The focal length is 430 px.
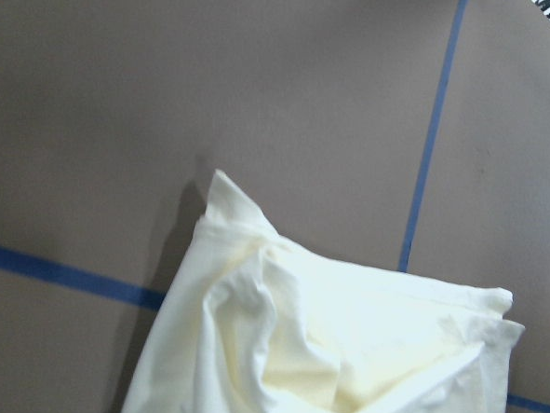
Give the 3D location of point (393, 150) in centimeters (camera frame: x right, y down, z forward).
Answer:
(9.0, -4.3, 33.0)

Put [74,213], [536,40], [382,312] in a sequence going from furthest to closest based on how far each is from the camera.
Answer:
[536,40], [382,312], [74,213]

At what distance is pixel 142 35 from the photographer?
0.744 feet

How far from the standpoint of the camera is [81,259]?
0.209m

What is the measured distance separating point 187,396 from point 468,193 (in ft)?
0.949

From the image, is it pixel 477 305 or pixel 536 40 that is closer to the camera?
pixel 477 305

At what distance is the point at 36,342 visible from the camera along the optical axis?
19.9cm

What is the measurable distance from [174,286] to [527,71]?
41.6 centimetres

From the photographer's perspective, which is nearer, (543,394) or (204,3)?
(204,3)

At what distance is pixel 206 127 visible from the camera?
0.245 meters

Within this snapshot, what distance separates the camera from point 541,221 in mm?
450

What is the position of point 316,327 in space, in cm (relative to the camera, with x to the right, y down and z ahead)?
(2.6, 7.5, 27.0)

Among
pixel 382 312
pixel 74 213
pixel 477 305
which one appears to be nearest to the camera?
pixel 74 213

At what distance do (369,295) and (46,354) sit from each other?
204mm

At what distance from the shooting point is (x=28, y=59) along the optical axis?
0.650 feet

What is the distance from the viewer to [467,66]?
1.260ft

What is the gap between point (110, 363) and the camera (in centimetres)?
21.5

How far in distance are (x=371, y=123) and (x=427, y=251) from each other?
0.372 feet

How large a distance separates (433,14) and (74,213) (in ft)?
1.046

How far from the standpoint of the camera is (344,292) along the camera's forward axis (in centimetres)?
29.3

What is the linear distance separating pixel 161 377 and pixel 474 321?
0.265 metres

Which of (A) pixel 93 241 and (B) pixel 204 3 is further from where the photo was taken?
(B) pixel 204 3

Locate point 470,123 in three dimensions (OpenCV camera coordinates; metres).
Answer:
(0.174, -0.074, 0.385)
